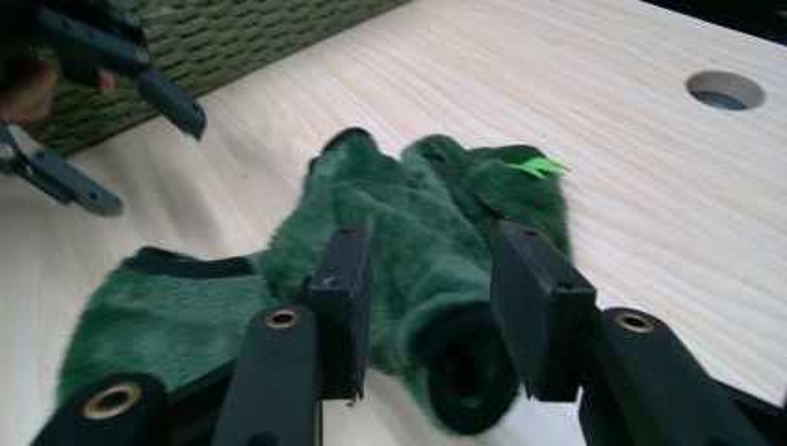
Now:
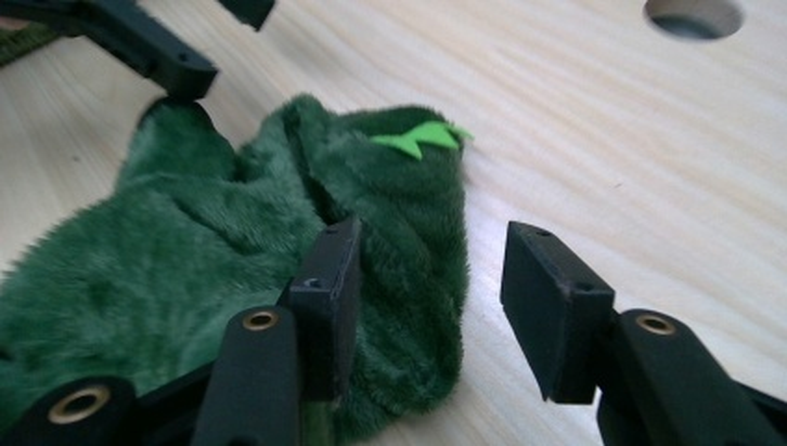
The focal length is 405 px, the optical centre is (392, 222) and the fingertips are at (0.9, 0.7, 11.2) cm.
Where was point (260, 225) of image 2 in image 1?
[434, 218]
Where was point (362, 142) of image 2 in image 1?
[502, 165]
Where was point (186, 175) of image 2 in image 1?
[377, 181]
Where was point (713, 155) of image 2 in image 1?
[751, 192]
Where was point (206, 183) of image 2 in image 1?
[394, 187]
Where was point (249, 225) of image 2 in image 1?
[428, 217]
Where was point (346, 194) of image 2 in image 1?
[496, 199]
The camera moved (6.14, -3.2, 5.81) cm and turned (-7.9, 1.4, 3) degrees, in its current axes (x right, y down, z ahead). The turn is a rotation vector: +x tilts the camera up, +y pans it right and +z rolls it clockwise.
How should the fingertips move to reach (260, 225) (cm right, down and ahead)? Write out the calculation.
Match in image 1: (434, 218)
Lens distortion: small
Without the rotation = (434, 218) rotated by (7.9, -1.4, -3) degrees = (423, 160)
Shift in x = 423 - 260 = 163 px
Pixels from centre = 423 - 392 = 31 px
Depth = (focal length × move right - pixels from centre × move ahead) / shift = (405 × 6.14 - 31 × 5.81) / 163 = (2486.7 - 180.11) / 163 = 2306.59 / 163 = 14.2 cm
Right of the camera = (x - centre x) × depth / focal length = (260 - 392) × 14.2 / 405 = -4.6 cm
Down from the camera = (y - centre y) × depth / focal length = (225 - 222) × 14.2 / 405 = 0.1 cm
From the fingertips = (right, down, depth) - fingertips = (-4.6, 0.1, 14.2) - (0.9, 0.7, 11.2) = (-5.5, -0.6, 3.0) cm
Would the fingertips close on that exact spot? no
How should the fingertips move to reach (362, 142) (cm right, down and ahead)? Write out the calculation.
Match in image 1: (502, 165)
Lens distortion: small
Without the rotation = (502, 165) rotated by (7.9, -1.4, -3) degrees = (490, 101)
Shift in x = 490 - 362 = 128 px
Pixels from centre = 490 - 392 = 98 px
Depth = (focal length × move right - pixels from centre × move ahead) / shift = (405 × 6.14 - 98 × 5.81) / 128 = (2486.7 - 569.38) / 128 = 1917.32 / 128 = 15.0 cm
Right of the camera = (x - centre x) × depth / focal length = (362 - 392) × 15.0 / 405 = -1.1 cm
Down from the camera = (y - centre y) × depth / focal length = (142 - 222) × 15.0 / 405 = -3.0 cm
From the fingertips = (right, down, depth) - fingertips = (-1.1, -3.0, 15.0) - (0.9, 0.7, 11.2) = (-2.0, -3.7, 3.8) cm
Would the fingertips close on that exact spot? no
